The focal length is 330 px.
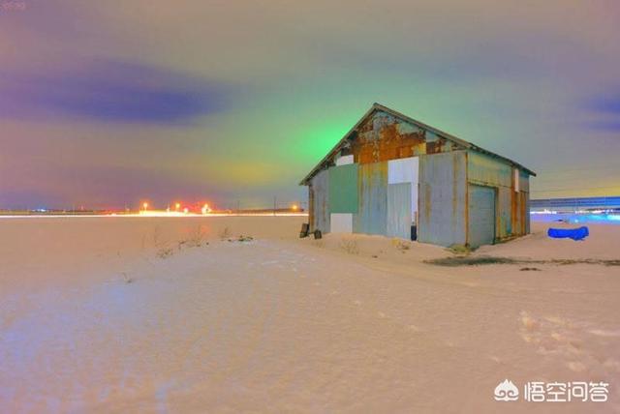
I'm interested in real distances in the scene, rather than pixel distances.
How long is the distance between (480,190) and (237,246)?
1110 centimetres

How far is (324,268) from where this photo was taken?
7191mm

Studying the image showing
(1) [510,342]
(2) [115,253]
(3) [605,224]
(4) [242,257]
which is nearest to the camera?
(1) [510,342]

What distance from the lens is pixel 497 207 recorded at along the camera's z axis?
16234 millimetres

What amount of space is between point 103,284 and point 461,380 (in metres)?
6.99

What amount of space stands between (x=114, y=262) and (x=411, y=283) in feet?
28.2

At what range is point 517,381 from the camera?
3.24 meters

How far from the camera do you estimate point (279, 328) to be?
14.4ft

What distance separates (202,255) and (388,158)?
1080 cm

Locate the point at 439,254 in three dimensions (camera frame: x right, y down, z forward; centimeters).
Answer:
(504, 187, 1285)

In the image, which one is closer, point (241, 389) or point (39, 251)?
point (241, 389)

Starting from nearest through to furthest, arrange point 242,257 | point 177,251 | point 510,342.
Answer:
point 510,342
point 242,257
point 177,251

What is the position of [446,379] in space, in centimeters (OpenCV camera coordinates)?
(134, 171, 325)

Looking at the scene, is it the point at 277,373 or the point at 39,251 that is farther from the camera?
the point at 39,251

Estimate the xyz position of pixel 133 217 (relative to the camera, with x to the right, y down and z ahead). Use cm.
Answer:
(-2322, 134, 4331)

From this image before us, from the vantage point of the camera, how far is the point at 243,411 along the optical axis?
2.82 m

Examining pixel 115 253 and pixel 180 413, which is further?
pixel 115 253

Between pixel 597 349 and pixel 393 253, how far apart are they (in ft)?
31.5

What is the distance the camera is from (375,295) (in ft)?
18.4

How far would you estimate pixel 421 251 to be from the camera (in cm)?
1353

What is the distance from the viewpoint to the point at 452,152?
14.1 m

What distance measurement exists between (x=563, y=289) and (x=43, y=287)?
35.7 feet

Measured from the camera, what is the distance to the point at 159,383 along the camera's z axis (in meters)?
3.24
